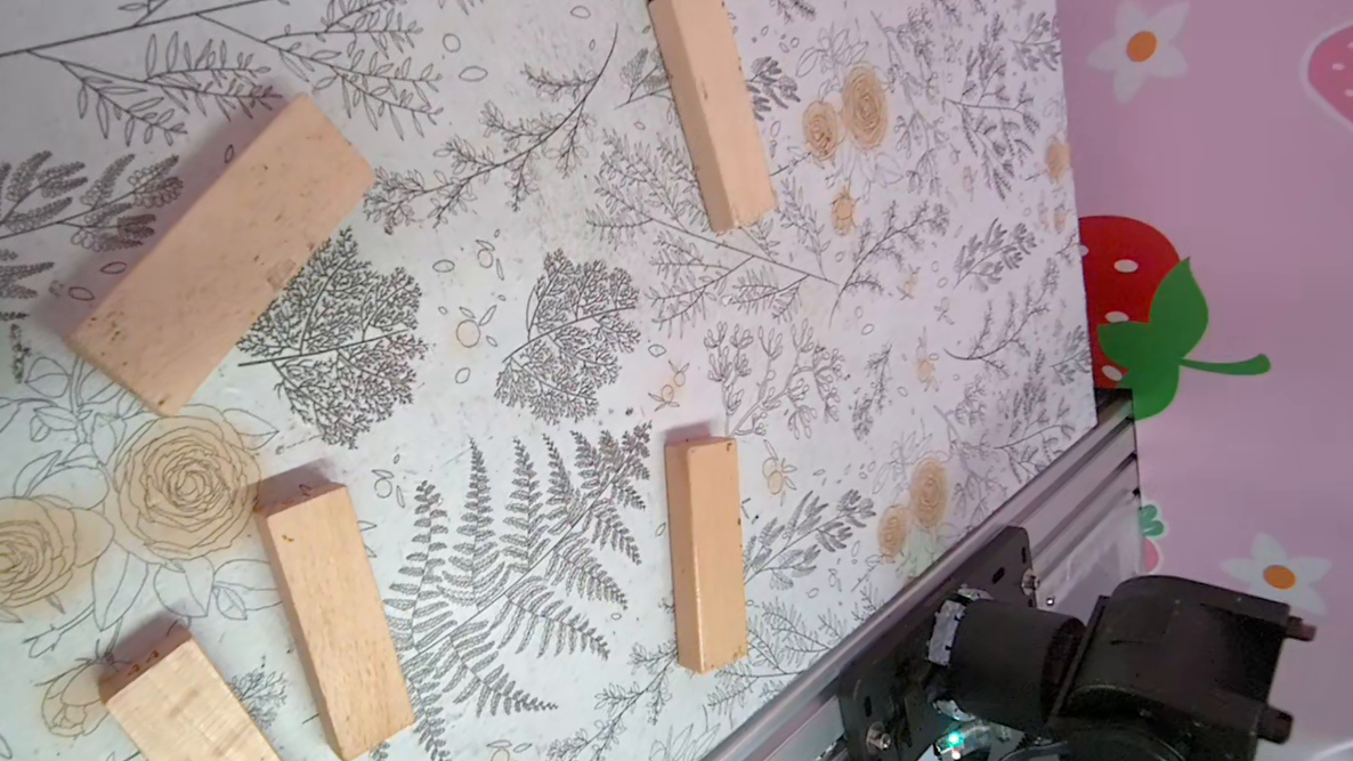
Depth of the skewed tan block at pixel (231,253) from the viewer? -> Looks like 205 millimetres.
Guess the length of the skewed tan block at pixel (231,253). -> About 87 millimetres.
